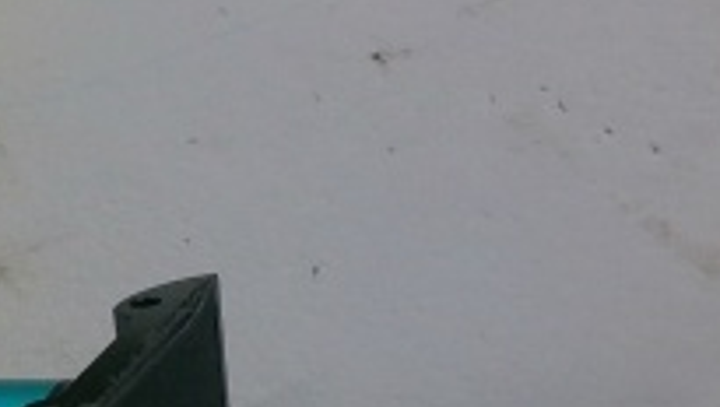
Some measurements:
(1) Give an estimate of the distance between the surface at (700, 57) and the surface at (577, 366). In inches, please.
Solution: Somewhere around 5.4 in.
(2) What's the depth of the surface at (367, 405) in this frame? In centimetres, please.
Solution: Close to 15.3 cm.
